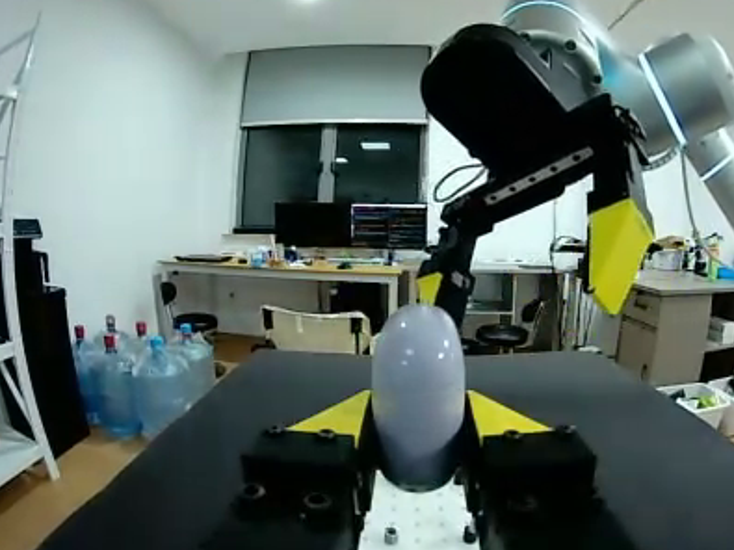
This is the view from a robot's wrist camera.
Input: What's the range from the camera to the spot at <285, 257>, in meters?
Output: ~2.527 meters
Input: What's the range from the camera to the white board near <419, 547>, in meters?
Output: ~0.241 meters
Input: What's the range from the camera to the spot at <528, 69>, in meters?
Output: ~0.167 meters
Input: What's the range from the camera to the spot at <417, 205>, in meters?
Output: ~2.714 meters
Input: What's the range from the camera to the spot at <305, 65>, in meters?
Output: ~2.900 meters
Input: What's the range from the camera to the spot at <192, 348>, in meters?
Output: ~1.748 meters
